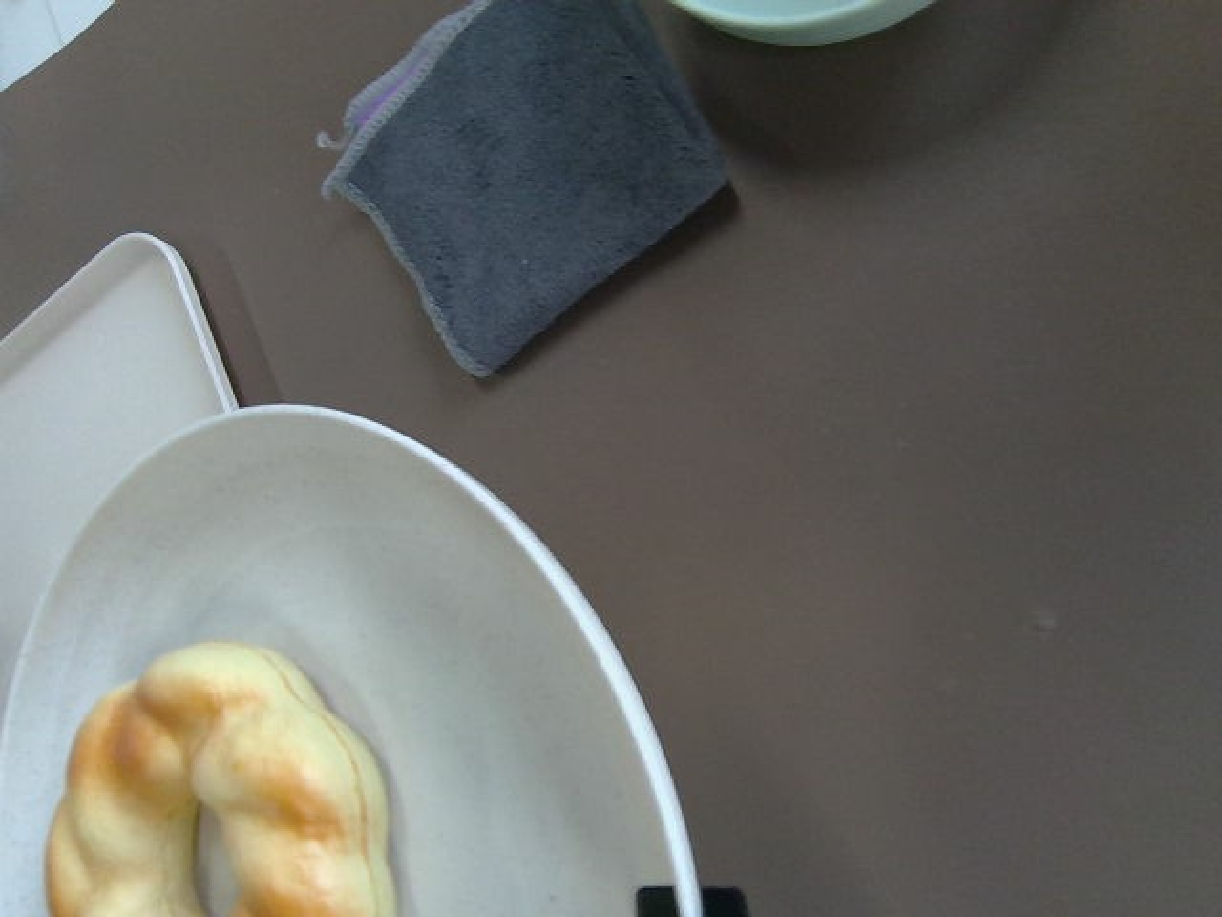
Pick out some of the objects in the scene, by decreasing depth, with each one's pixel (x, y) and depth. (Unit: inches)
1. white tray: [121, 358]; 16.6 in
2. gray cloth: [520, 153]; 13.0 in
3. bread ring: [298, 803]; 7.1 in

